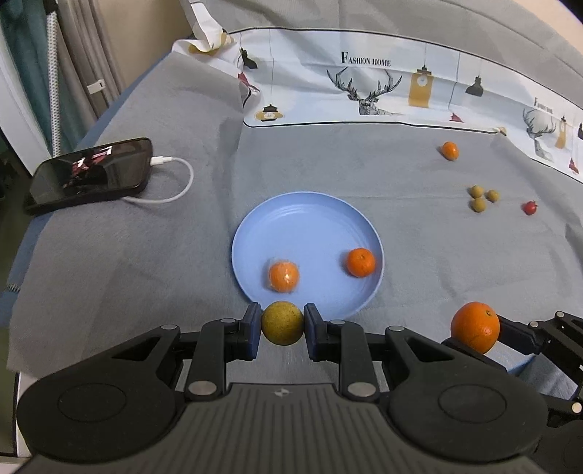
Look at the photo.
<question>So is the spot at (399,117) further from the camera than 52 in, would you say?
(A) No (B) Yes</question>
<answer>A</answer>
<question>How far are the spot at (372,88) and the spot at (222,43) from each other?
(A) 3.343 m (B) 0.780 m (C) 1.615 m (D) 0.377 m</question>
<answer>D</answer>
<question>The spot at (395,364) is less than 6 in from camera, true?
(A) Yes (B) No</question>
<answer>A</answer>
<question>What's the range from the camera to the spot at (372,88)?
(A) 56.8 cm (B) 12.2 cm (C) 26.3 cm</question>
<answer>A</answer>
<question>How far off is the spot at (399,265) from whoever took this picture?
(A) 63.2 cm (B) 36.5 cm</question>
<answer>B</answer>
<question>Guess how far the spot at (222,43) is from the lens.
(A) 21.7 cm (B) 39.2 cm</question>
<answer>B</answer>
